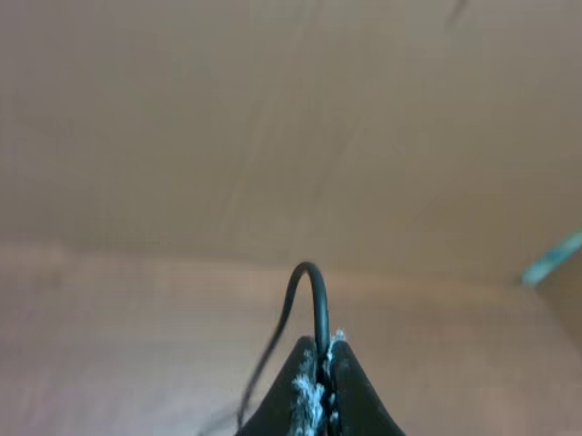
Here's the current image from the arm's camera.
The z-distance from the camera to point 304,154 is 0.61 m.
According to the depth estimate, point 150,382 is 0.54 m from the camera.
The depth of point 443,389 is 0.68 m.
